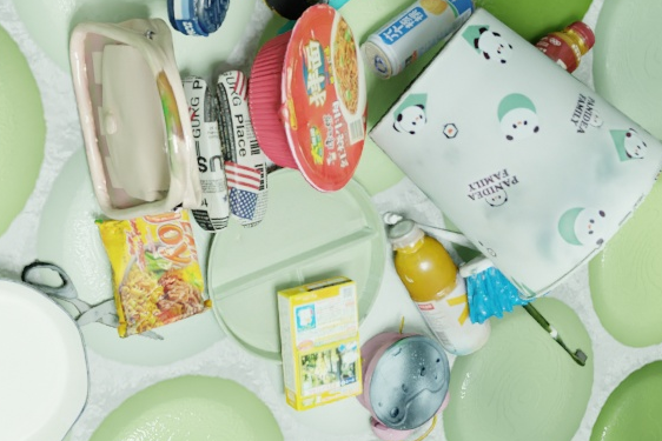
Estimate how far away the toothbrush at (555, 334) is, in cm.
144.0
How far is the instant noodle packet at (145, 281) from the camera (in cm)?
111.4
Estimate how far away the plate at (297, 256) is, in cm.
121.5
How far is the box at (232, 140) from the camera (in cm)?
111.6
